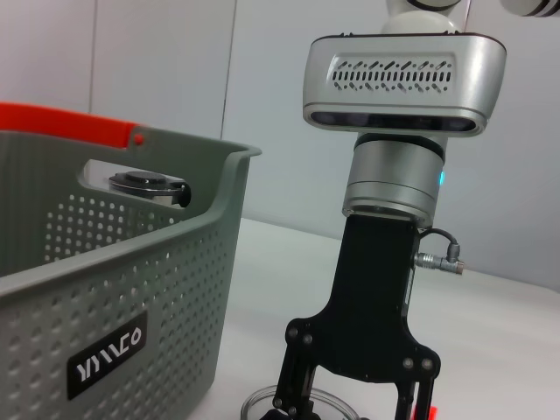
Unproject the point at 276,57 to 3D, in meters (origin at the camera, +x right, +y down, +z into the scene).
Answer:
(0.004, -0.269, 0.919)

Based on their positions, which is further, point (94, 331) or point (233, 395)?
point (233, 395)

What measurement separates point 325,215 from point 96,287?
714 mm

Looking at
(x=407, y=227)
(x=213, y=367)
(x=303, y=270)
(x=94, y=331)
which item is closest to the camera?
(x=94, y=331)

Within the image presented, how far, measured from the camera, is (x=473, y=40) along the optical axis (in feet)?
0.846

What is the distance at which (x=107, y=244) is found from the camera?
46.9cm

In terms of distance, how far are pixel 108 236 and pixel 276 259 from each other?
334 mm

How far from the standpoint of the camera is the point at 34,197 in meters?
0.476

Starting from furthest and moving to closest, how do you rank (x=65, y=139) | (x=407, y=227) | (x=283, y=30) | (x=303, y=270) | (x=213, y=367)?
(x=283, y=30), (x=303, y=270), (x=65, y=139), (x=213, y=367), (x=407, y=227)

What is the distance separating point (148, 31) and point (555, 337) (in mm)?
803

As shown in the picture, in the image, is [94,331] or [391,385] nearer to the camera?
[94,331]

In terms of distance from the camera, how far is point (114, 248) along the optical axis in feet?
0.784

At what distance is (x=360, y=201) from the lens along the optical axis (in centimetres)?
30.8

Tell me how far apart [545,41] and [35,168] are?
0.704 metres

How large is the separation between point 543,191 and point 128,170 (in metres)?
0.605

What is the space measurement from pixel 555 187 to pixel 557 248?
0.301 feet

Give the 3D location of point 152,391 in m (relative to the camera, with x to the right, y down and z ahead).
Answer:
(-0.069, 0.101, 0.304)

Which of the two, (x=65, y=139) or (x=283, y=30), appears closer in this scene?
(x=65, y=139)

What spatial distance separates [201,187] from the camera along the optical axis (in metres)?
0.427

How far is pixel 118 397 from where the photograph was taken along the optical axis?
27.1cm

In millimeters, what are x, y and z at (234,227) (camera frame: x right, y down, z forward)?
(-28, 10, 374)

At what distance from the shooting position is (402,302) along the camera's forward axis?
29.3cm

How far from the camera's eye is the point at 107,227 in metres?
0.466
